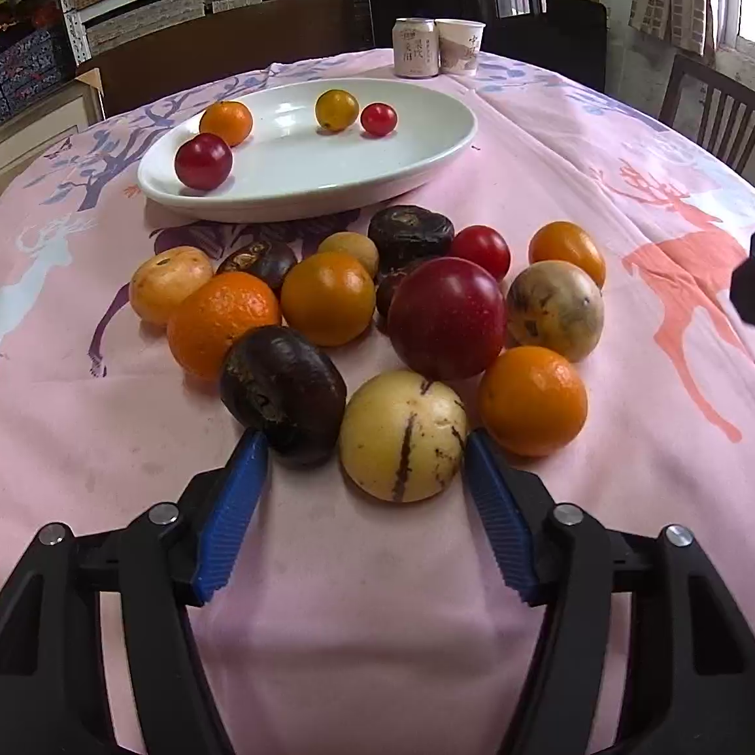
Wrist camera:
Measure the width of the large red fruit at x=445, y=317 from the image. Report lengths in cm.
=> Probably around 3.9 cm.
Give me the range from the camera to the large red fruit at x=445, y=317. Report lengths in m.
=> The depth is 0.114 m.
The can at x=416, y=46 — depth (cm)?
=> 44.3 cm, roughly.
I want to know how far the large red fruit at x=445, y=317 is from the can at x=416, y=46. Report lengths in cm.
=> roughly 51.2 cm
